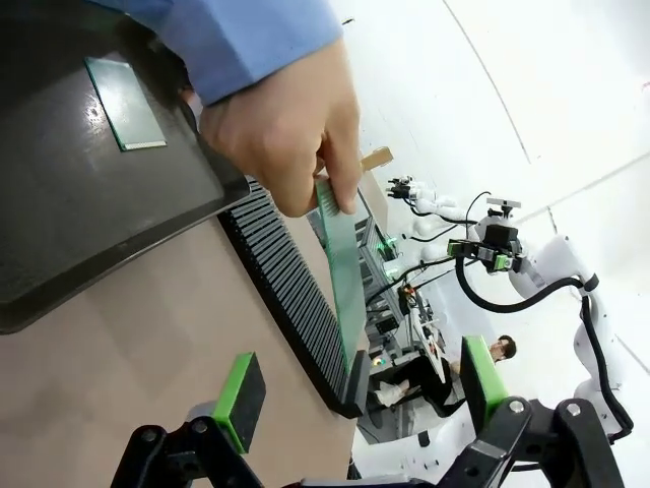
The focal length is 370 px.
[request] In this picture, how far from the camera is pixel x=410, y=415?
A: 5.4 feet B: 11.7 feet
[reply] B
[request] What's the distance to pixel x=239, y=435 from the camera position?
A: 1.3 feet B: 0.3 feet C: 0.7 feet
[reply] B
[request] Tell me if pixel x=565, y=110 is beyond 7 feet from the camera.
A: Yes B: No
[reply] A
[request] Let me know how far beyond pixel x=578, y=65 pixel x=609, y=268 sits along the viewing direction.
A: 1.0 feet B: 2.3 feet C: 0.7 feet D: 1.6 feet
[reply] B
[request] Tell me: pixel x=188, y=434 or pixel x=231, y=268, which is nearer the camera?
A: pixel x=231, y=268 B: pixel x=188, y=434
[reply] B
